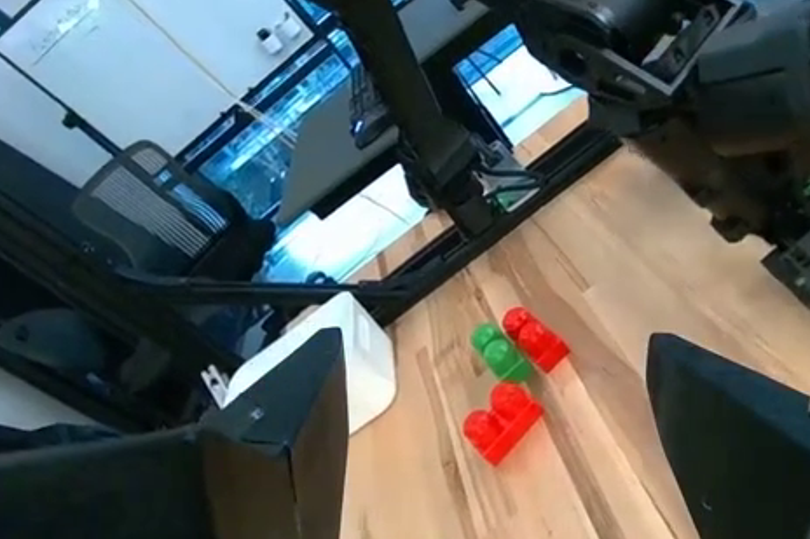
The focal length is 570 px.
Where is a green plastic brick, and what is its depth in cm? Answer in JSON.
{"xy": [512, 368], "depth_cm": 51.1}
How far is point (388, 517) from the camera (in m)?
0.51
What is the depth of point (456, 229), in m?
0.74
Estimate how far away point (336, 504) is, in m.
0.08
